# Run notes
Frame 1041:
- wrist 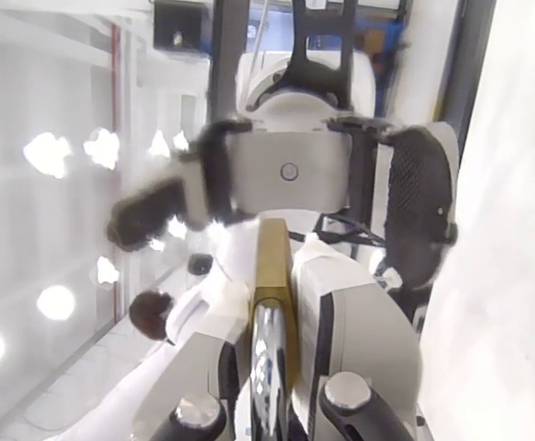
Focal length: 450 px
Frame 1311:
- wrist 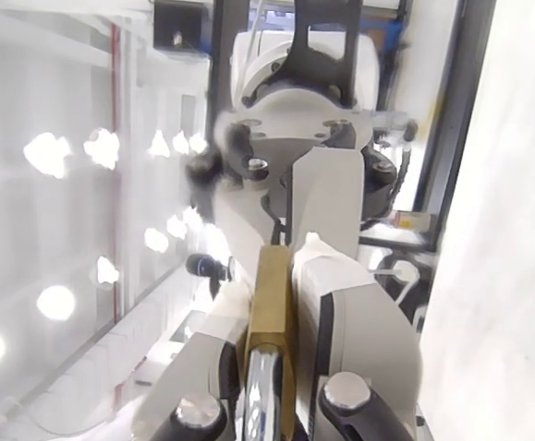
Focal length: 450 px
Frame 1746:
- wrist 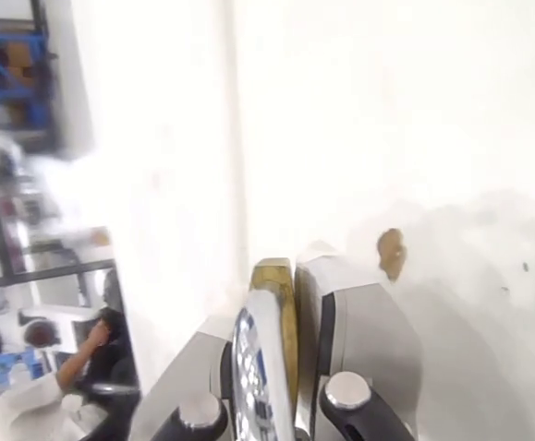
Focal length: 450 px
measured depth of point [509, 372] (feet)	0.3
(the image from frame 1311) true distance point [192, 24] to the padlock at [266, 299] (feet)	13.7
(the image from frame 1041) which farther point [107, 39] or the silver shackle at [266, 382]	point [107, 39]
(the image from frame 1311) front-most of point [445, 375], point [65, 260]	point [445, 375]
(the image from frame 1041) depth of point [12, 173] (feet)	13.8
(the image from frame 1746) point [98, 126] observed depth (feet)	1.5
